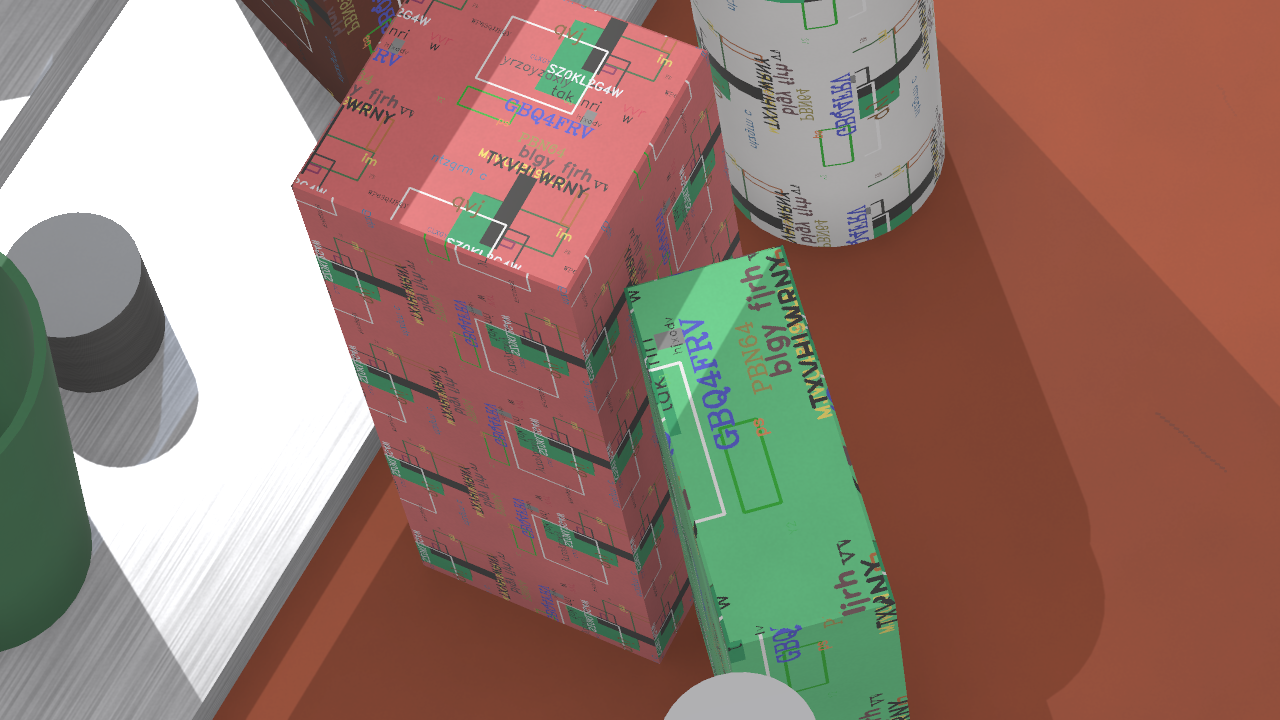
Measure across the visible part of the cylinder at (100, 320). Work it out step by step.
Physical size ≈ 4.9 cm
Endpoints: (58, 215), (125, 382)
Size in pixels = sqrt((125 - 58)^2 + (382 - 215)^2) = 180 px
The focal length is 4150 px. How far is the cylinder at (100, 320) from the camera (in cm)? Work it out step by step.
Depth = focal length * physical size / size in pixels = 4150 * 4.9 / 180 = 113.0 cm
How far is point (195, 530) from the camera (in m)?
1.119
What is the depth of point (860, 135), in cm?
109.9
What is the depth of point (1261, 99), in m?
1.162
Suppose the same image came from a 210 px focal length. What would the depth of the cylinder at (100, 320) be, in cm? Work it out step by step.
Depth = focal length * physical size / size in pixels = 210 * 4.9 / 180 = 5.7 cm
